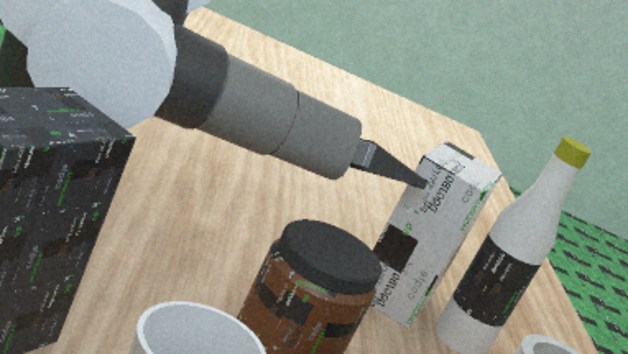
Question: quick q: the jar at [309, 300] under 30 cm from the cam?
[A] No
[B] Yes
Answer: [A] No

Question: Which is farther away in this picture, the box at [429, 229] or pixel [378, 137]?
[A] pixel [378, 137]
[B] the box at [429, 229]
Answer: [A] pixel [378, 137]

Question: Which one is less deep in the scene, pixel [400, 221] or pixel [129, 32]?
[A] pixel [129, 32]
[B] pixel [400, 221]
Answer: [A] pixel [129, 32]

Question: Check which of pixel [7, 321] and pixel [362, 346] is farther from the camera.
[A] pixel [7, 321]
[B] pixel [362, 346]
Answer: [B] pixel [362, 346]

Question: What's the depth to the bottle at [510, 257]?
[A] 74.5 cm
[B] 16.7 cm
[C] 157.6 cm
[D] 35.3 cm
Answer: [A] 74.5 cm

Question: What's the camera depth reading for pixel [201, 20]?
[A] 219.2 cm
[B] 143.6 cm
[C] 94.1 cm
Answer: [B] 143.6 cm

